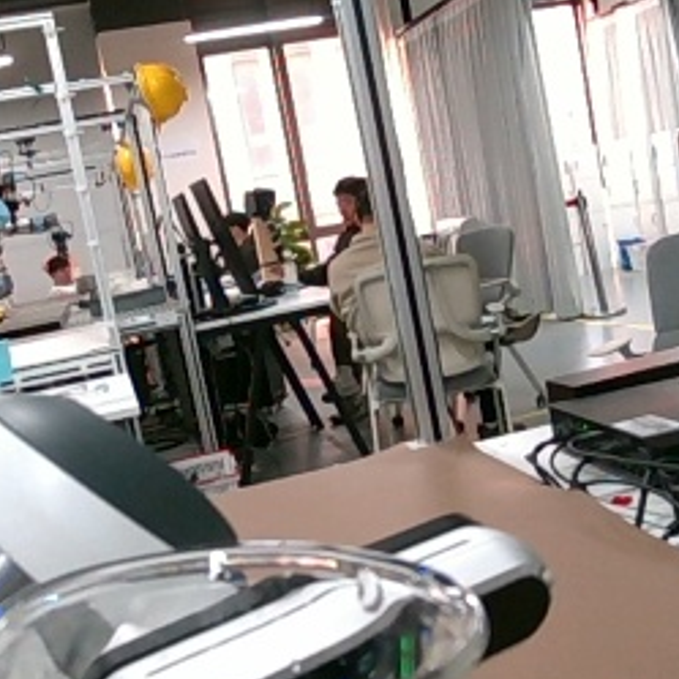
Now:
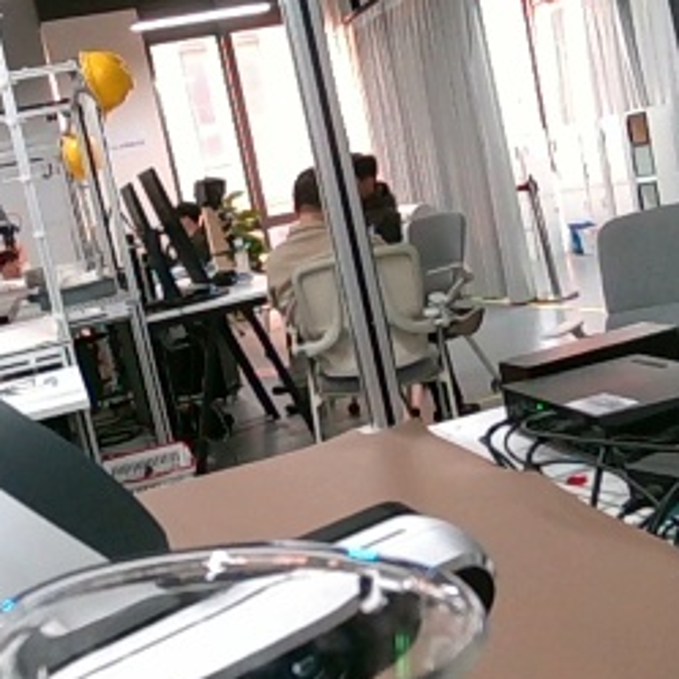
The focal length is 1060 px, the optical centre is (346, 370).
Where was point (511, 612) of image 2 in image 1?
[554, 627]
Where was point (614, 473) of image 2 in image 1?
[659, 494]
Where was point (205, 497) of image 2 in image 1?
[258, 506]
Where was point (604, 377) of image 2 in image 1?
[650, 399]
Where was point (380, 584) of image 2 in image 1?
moved
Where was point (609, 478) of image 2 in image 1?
[654, 499]
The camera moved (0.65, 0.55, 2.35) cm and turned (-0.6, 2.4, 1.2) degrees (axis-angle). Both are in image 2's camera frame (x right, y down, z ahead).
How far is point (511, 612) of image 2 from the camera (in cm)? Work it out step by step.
Same point in image 1: (554, 627)
Lens distortion: small
With the camera's turn undone = (554, 627) rotated by (0.6, -2.4, -1.2) degrees = (513, 610)
Disparity in x = 513 - 511 = 2 px, too small to triangulate
Depth ≈ 75.0 cm
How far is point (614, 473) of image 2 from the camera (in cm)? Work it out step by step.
Same point in image 1: (659, 494)
Lens distortion: small
With the camera's turn undone = (659, 494) rotated by (0.6, -2.4, -1.2) degrees = (613, 475)
Disparity in y = 475 - 473 = 2 px, too small to triangulate
Depth ≈ 96.7 cm
